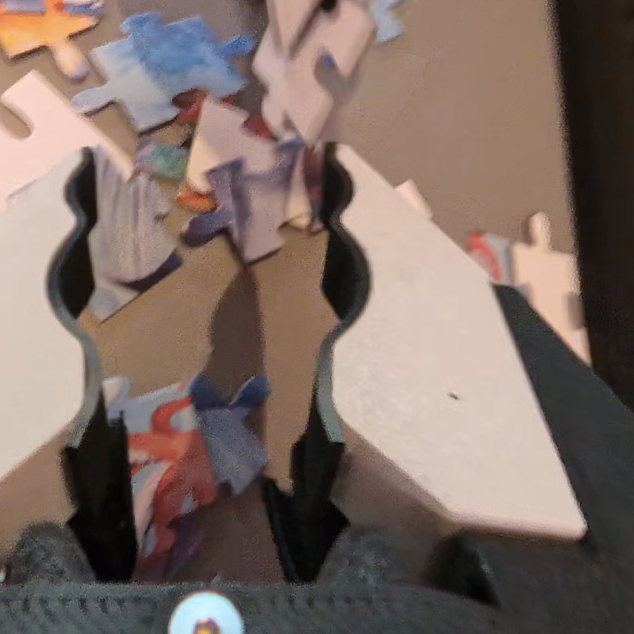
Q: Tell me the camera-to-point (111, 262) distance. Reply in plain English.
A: I'd estimate 17.7 cm.
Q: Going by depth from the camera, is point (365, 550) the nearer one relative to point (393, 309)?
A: yes
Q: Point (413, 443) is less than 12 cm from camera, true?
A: yes
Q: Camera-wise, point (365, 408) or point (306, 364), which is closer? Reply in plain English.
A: I'd say point (365, 408).
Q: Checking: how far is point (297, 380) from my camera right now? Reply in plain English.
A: Its depth is about 20.3 cm.
